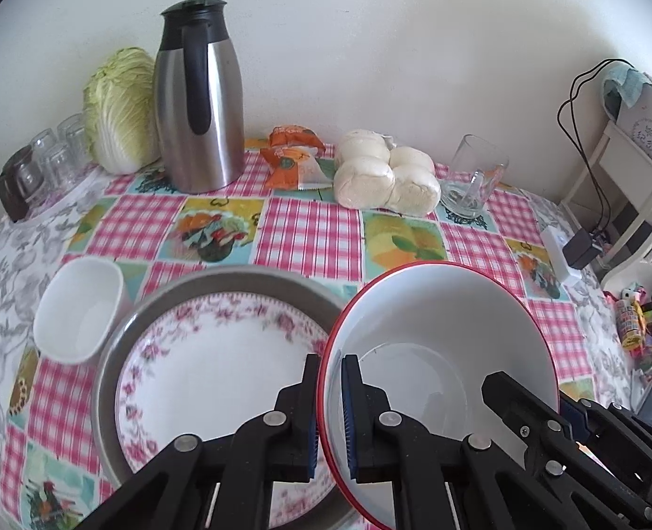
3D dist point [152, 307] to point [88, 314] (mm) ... 129
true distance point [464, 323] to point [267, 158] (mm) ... 362
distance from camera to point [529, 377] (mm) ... 110
